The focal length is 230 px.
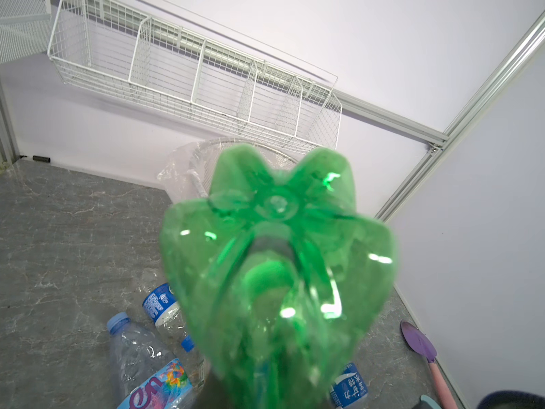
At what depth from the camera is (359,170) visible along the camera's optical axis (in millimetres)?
805

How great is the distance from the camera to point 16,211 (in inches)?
17.70

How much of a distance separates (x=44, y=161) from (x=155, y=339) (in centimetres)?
58.6

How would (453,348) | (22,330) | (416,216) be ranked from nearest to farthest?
(22,330), (453,348), (416,216)

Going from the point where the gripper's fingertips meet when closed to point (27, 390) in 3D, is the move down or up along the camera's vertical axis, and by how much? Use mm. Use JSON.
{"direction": "down", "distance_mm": 188}

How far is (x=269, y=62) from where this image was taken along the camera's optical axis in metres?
0.552

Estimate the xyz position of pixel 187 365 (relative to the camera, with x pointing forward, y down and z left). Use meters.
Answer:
(0.377, 0.252, 0.143)

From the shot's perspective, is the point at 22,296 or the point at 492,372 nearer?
the point at 22,296

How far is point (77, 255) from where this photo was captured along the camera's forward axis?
1.441 ft

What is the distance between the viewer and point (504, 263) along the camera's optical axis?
23.70 inches

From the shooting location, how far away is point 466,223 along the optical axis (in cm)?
69.3

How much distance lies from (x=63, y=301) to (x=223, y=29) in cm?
59.2

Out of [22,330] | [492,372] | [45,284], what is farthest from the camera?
[492,372]

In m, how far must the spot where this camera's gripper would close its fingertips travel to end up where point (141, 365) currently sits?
0.345

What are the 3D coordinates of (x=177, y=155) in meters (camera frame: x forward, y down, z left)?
(0.327, -0.067, 0.141)

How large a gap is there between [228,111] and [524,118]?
2.476 ft

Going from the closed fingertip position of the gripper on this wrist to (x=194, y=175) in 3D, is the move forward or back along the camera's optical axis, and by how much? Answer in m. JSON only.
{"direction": "forward", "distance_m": 0.211}

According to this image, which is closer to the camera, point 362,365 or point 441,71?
point 362,365

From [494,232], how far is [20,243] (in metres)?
1.078

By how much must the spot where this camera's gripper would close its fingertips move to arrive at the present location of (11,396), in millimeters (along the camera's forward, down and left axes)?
(189, 189, 340)

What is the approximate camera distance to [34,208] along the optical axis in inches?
18.52

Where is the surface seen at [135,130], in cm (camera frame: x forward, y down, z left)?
(59.3, -18.8, 37.3)

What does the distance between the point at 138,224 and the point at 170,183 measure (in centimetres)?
31.5

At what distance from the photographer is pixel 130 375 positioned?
1.034 feet

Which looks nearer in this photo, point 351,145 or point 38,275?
point 38,275

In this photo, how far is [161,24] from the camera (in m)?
0.456

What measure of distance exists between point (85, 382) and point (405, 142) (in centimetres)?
93.6
